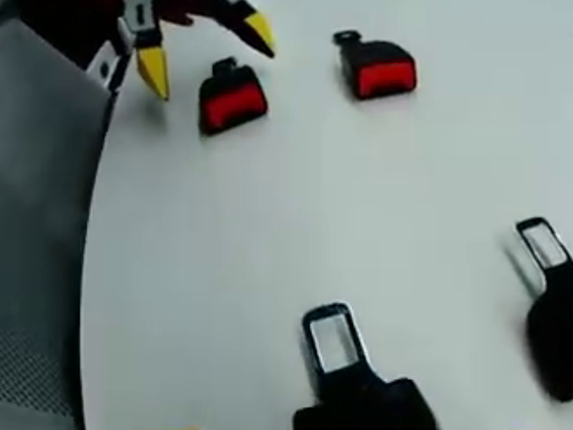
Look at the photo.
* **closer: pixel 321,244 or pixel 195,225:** pixel 321,244
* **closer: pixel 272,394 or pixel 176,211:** pixel 272,394
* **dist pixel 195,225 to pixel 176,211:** 2.4 cm
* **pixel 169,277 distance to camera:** 19.9 cm
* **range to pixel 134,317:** 18.6 cm
